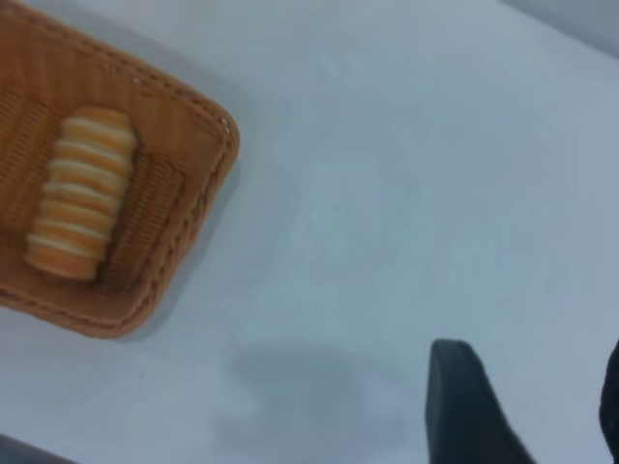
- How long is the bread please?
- 14.3 centimetres
